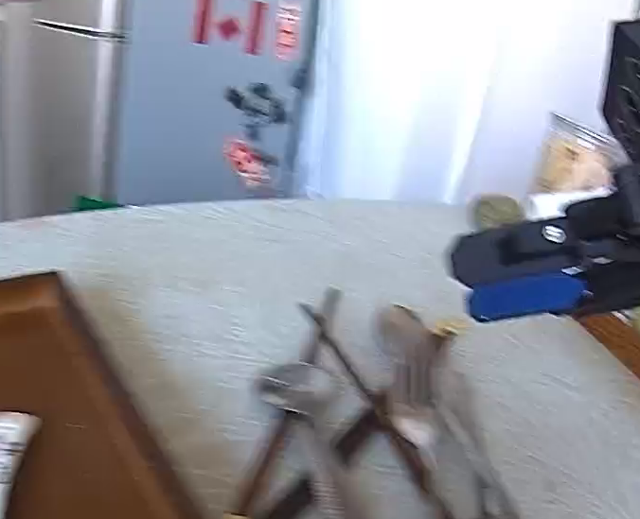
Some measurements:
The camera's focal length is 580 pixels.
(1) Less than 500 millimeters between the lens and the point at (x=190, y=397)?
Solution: yep
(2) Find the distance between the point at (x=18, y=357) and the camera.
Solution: approx. 264 millimeters
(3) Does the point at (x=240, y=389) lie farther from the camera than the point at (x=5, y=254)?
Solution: nope
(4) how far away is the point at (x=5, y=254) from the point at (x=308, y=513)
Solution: approx. 287 millimeters
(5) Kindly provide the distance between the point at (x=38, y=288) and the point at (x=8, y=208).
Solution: approx. 1092 millimeters
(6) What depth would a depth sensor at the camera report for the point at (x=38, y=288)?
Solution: approx. 305 millimeters
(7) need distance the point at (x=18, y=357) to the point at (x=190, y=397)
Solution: approx. 93 millimeters
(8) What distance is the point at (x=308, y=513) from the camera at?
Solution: approx. 236 millimeters
